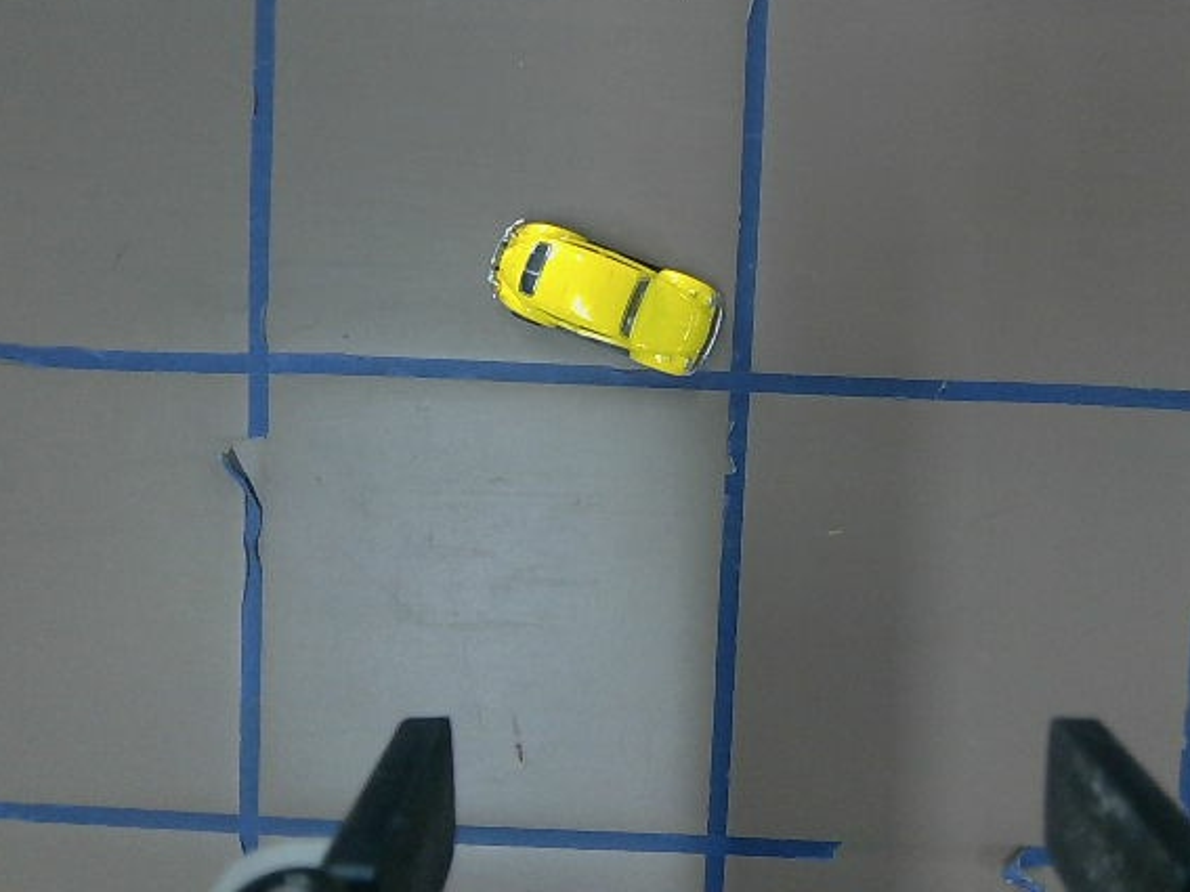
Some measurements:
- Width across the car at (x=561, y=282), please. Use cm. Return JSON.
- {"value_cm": 4.0}
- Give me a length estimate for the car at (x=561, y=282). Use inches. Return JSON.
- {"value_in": 4.5}
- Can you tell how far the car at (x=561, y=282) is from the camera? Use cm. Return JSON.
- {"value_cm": 44.8}
